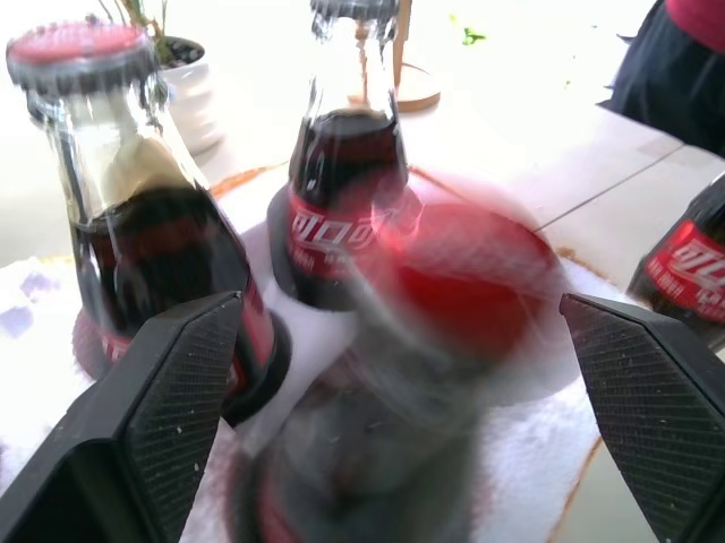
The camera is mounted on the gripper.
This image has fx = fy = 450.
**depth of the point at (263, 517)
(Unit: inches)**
Roughly 5.3 in

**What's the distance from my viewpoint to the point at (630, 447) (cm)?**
Roughly 7.7 cm

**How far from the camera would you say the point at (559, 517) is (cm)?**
Roughly 12.3 cm

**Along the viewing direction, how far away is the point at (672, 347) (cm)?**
Roughly 7.1 cm

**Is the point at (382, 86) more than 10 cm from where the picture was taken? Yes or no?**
Yes

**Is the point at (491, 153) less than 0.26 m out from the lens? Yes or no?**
No

